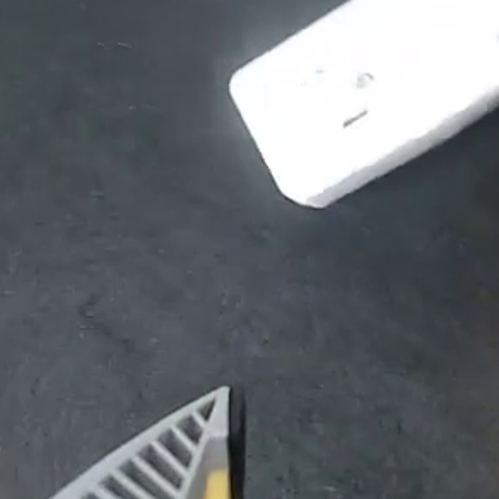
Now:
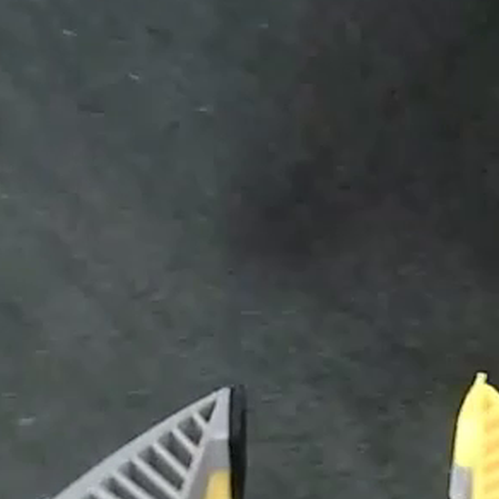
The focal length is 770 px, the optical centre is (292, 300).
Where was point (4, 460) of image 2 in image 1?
hidden
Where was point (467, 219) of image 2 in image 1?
out of view
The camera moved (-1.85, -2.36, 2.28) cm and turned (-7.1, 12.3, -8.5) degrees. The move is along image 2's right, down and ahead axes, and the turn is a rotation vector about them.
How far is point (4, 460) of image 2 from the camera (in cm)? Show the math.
Same point in image 1: hidden, so can't triangulate
Depth ≈ 19.5 cm
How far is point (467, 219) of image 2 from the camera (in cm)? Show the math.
Same point in image 1: out of view, so can't triangulate
Depth ≈ 16.2 cm
